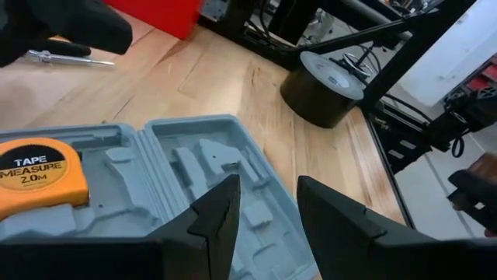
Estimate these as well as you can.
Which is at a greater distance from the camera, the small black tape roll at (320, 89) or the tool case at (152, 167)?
the small black tape roll
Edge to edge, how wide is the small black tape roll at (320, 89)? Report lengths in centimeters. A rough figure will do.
12 cm
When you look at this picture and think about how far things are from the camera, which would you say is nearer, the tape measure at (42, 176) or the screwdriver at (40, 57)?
the tape measure
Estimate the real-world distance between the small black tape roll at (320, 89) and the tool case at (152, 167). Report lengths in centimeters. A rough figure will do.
30 cm
